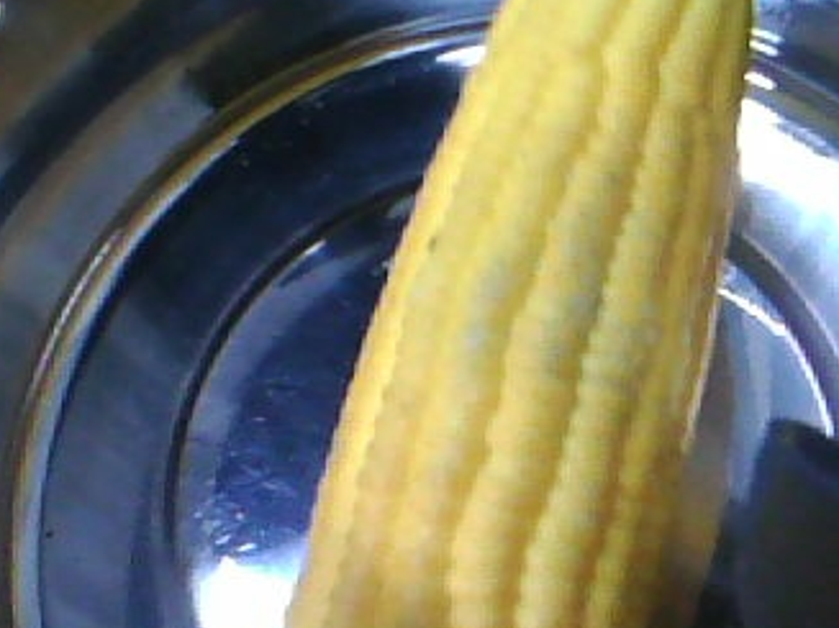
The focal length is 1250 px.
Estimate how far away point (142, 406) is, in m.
0.25
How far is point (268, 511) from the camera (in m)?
0.24
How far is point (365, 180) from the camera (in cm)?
25.8
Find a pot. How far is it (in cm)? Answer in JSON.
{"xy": [44, 190], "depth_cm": 23.6}
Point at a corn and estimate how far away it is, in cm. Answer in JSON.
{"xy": [478, 585], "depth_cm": 15.7}
